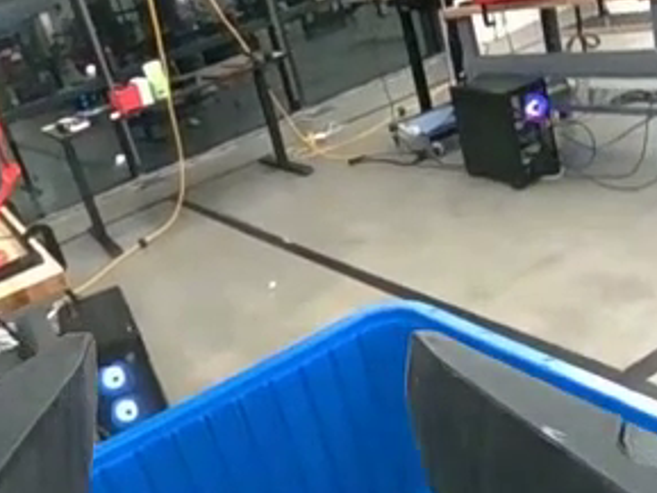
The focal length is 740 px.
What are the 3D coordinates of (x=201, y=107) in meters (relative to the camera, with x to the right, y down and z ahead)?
(-0.945, -1.022, 5.363)

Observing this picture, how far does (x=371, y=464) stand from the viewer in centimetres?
73.0

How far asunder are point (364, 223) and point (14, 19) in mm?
2845

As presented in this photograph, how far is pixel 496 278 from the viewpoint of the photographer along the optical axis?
3068mm

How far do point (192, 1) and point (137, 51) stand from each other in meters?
0.528

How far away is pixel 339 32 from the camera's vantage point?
571.2 centimetres

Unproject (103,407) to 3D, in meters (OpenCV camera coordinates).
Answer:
(-0.678, 0.487, 2.157)

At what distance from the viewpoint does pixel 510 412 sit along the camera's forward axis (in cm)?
8.5

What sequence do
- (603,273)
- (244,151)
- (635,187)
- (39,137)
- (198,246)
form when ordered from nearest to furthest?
(603,273) < (635,187) < (198,246) < (39,137) < (244,151)

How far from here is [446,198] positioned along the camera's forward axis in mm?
4000

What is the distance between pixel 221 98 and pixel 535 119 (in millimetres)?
2454

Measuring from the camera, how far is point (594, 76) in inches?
141.16

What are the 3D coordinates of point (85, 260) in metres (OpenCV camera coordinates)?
(-1.535, 0.085, 4.494)

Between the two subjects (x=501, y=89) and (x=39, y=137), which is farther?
(x=39, y=137)

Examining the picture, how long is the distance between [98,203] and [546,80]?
3.020 m

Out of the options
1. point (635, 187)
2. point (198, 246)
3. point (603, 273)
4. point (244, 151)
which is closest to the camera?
point (603, 273)

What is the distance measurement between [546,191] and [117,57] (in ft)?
9.912

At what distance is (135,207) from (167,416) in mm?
4764

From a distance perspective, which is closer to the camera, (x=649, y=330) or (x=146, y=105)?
(x=649, y=330)

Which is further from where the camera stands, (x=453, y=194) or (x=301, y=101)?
(x=301, y=101)

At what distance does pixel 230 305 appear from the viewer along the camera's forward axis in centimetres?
341.3

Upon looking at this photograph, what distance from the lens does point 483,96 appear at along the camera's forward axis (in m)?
3.851

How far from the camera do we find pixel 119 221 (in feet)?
16.549
